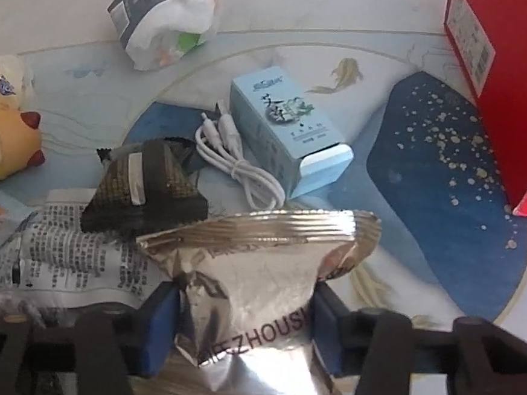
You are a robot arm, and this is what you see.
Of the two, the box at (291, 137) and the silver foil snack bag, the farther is the box.
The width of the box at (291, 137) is 4.1 cm.
